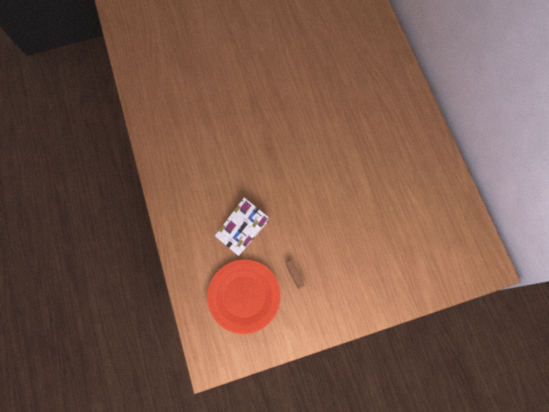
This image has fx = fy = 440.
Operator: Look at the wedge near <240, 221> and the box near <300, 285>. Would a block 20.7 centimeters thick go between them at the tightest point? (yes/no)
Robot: No
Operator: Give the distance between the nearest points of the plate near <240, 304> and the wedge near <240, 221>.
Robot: About 2.0 centimeters
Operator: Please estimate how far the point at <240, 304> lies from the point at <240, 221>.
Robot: About 19.2 centimeters
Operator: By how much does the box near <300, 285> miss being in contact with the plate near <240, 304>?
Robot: About 3.5 centimeters
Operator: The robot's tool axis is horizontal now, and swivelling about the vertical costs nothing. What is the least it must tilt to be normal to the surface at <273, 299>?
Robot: About 74 degrees
